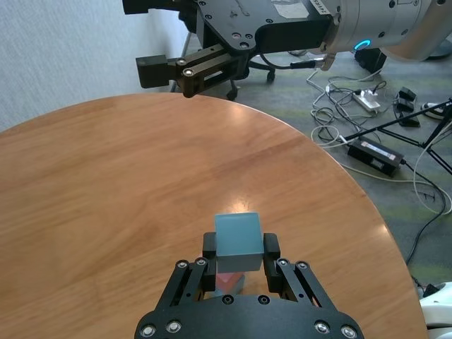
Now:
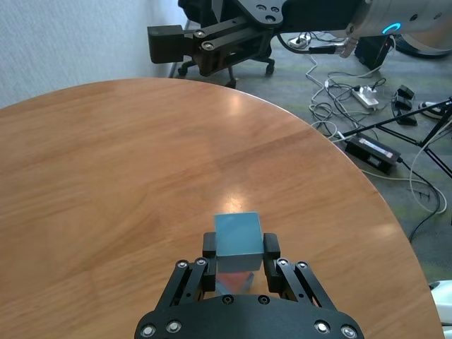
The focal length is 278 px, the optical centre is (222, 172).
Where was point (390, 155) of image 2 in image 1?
[393, 157]
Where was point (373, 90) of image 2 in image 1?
[374, 93]
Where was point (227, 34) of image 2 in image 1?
[206, 60]
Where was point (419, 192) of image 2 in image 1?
[423, 193]
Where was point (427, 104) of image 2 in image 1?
[429, 105]
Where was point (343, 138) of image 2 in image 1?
[345, 141]
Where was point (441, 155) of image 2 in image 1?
[445, 156]
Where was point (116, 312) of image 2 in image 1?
[118, 313]
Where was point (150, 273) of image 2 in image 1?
[150, 277]
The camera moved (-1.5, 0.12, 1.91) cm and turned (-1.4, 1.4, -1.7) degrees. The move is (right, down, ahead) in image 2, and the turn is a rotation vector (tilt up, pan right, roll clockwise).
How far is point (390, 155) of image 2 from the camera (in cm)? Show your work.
Same point in image 1: (393, 157)
Lens distortion: small
Corrected for the turn = (393, 157) rotated by (1.4, -1.4, 1.7) degrees = (384, 155)
Disparity in x = 384 - 390 = -6 px, too small to triangulate
Depth ≈ 127.9 cm
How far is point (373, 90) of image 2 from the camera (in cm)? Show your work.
Same point in image 1: (374, 93)
Lens distortion: small
Corrected for the turn = (374, 93) rotated by (1.4, -1.4, 1.7) degrees = (369, 91)
Disparity in x = 369 - 373 = -4 px, too small to triangulate
Depth ≈ 162.4 cm
